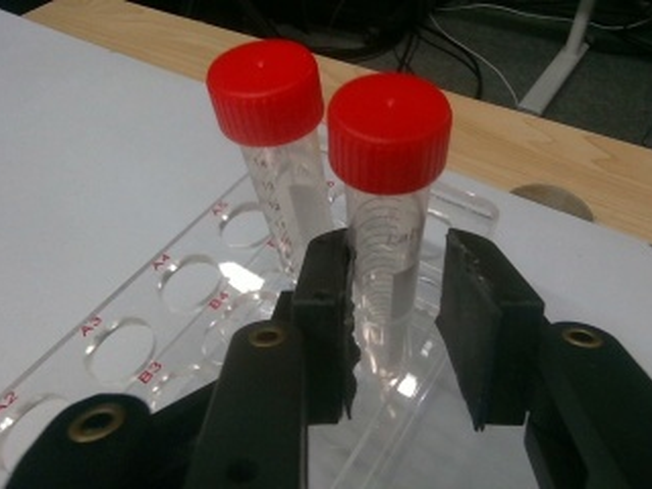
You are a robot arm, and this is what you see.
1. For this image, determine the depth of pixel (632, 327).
around 172 mm
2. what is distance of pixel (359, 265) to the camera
around 83 mm
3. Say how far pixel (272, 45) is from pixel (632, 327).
around 177 mm
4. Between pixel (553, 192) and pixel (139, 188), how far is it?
around 237 mm
